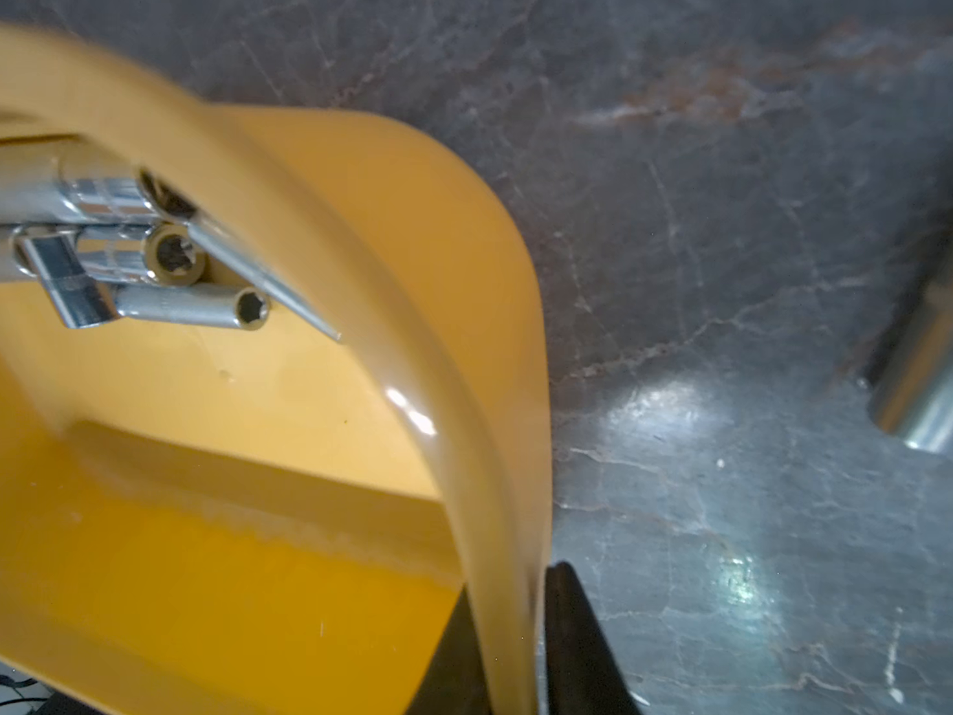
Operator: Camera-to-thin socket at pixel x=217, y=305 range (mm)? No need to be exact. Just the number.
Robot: 118
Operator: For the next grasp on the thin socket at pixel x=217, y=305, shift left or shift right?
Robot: left
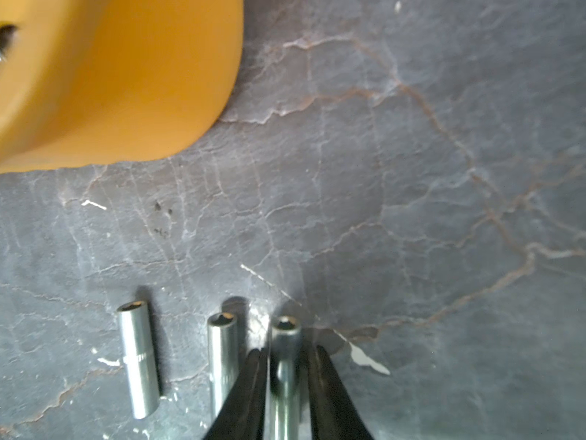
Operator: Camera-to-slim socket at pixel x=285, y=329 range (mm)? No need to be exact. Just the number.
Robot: 90
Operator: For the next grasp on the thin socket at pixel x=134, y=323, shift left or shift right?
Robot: left
